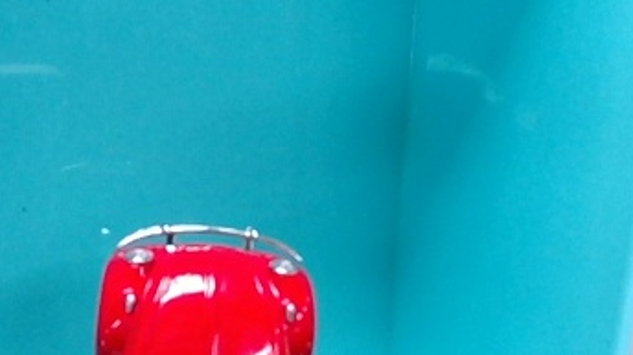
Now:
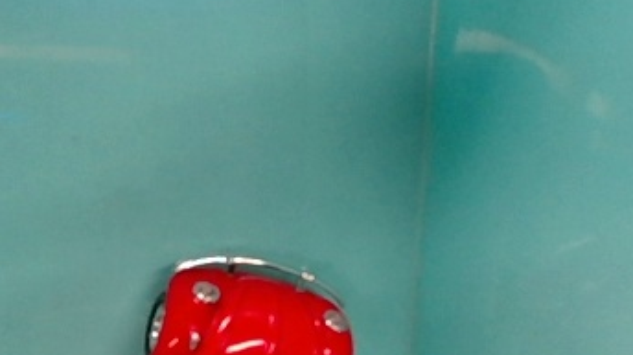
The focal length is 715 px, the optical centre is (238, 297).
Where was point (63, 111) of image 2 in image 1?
[109, 121]
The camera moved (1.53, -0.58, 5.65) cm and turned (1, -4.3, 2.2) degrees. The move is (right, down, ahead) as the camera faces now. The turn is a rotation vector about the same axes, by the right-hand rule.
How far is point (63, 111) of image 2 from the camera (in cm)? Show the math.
Match in image 1: (109, 121)
Lens distortion: small
With the camera's turn undone = (109, 121) rotated by (-1, 4.3, -2.2) degrees = (158, 140)
Disparity in x = 158 − 63 = 95 px
Pixels from centre = 158 − 238 = -80 px
Depth = (focal length × move right − pixels from centre × move ahead) ÷ disparity = (715 × 1.53 − (-80) × 5.65) ÷ 95 = (1093.95 − (-452)) ÷ 95 = 1545.95 ÷ 95 = 16.3 cm
